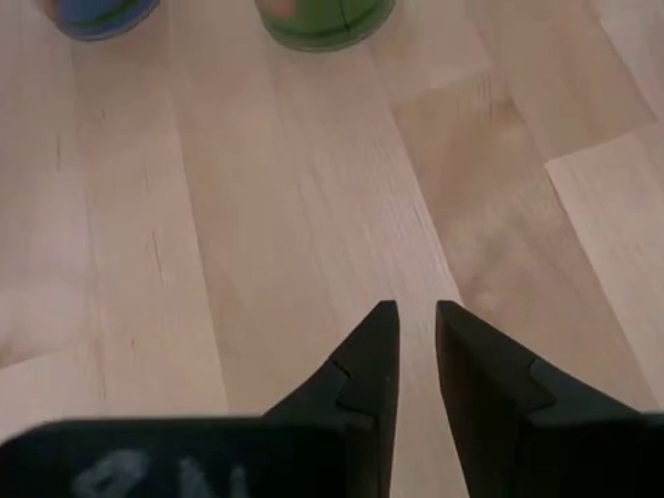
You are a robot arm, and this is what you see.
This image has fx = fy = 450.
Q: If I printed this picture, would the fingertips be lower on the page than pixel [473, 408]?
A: No
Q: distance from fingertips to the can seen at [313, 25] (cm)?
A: Approx. 14.9 cm
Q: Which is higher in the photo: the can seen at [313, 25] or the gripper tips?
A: The can seen at [313, 25]
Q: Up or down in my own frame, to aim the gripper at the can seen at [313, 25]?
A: Up
